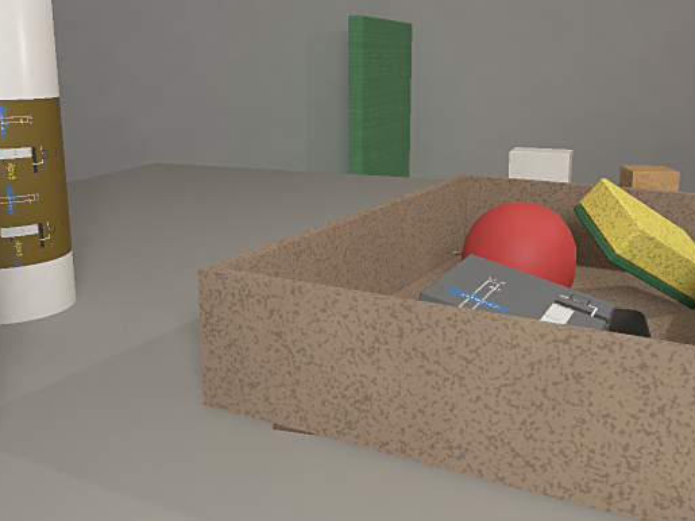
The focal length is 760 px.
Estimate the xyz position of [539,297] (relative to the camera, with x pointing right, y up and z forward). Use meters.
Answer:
(0.105, -0.020, 0.414)

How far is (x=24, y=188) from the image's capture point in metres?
0.53

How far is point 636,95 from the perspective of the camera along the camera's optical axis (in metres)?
2.71

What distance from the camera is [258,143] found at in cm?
283.7

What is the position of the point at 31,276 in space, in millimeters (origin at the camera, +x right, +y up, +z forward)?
(-222, -11, 550)

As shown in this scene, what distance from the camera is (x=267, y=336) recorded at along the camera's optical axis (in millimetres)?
384

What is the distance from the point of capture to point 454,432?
34.4 centimetres

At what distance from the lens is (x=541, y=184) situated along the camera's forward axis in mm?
673

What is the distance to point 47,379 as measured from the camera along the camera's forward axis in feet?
1.50

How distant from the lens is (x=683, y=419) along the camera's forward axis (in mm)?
292

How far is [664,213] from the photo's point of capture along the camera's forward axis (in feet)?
2.06

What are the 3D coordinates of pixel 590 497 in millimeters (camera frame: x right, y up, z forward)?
(101, -99, 318)
